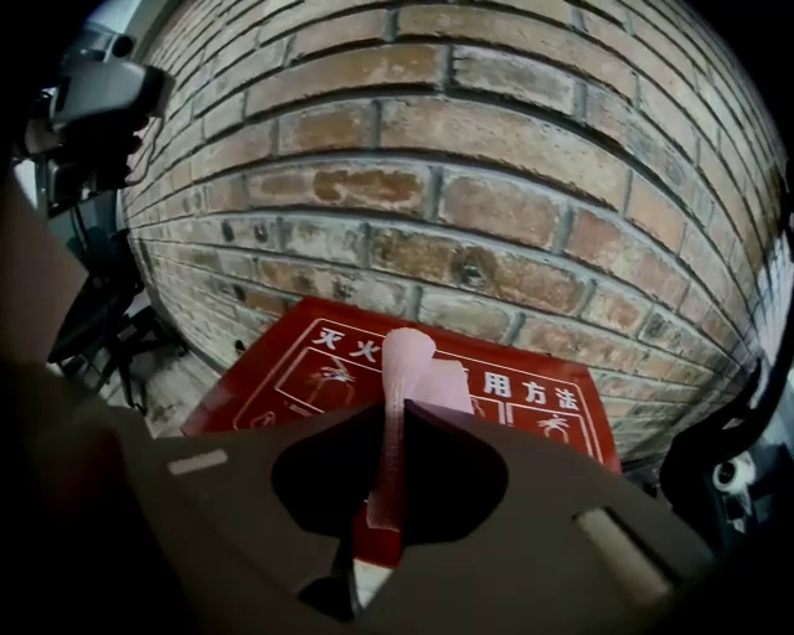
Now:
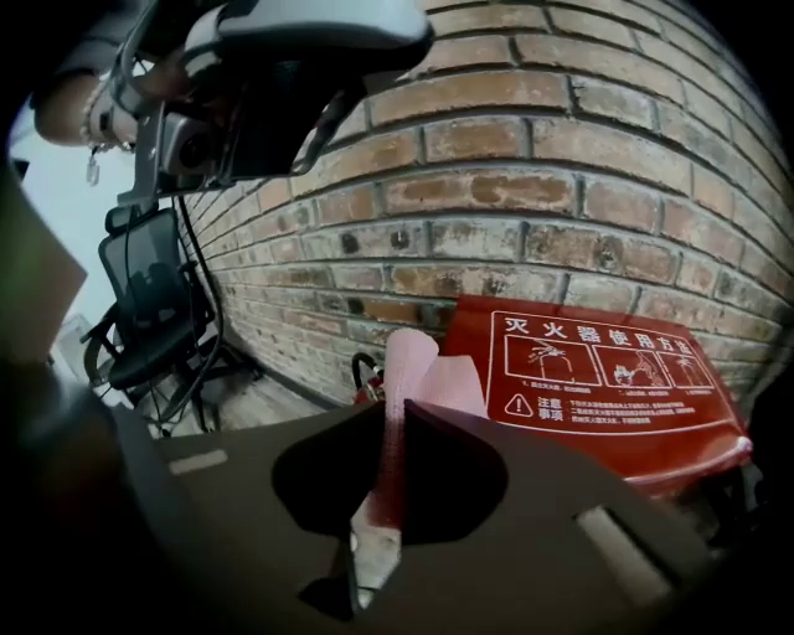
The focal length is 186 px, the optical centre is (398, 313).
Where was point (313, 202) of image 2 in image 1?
[204, 188]
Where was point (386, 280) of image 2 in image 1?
[255, 272]
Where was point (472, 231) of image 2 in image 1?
[314, 230]
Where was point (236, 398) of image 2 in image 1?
[162, 373]
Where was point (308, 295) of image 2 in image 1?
[206, 277]
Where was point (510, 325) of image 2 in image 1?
[321, 337]
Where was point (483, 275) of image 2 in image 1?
[331, 278]
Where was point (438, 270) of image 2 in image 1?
[293, 268]
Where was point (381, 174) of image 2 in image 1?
[247, 166]
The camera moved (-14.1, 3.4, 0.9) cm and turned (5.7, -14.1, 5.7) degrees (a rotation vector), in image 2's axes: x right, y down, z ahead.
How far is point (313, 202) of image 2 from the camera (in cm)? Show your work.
In image 1: (204, 188)
Lens distortion: too large to triangulate
Estimated depth ≈ 27.5 cm
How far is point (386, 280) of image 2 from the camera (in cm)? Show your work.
In image 1: (255, 272)
Lens distortion: too large to triangulate
Estimated depth ≈ 29.5 cm
